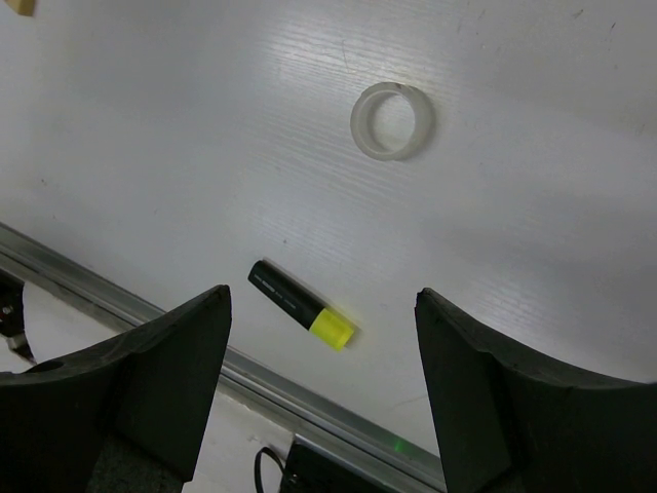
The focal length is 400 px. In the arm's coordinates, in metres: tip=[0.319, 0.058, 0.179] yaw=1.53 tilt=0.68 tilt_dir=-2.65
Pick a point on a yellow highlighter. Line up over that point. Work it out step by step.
Yellow highlighter: pixel (298, 302)
Spot straight below the gripper: (417, 209)
Offset right in the picture ≈ -0.095 m
Offset up in the picture ≈ -0.086 m
Picture right, in the arm's axes = (cos(yaw), sin(yaw)) = (cos(1.53), sin(1.53)) = (0.041, 0.999)
Picture up, in the arm's axes = (-sin(yaw), cos(yaw)) = (-0.999, 0.041)
Move = offset right × picture right + offset up × picture up = -0.095 × (0.041, 0.999) + (-0.086) × (-0.999, 0.041) = (0.082, -0.098) m
Goal = tip + move = (0.319, 0.058) + (0.082, -0.098) = (0.401, -0.040) m
Length of the move = √(0.082² + (-0.098)²) = 0.128 m
Lined up before moving (within 0.02 m)? 0.128 ≥ 0.02, so no
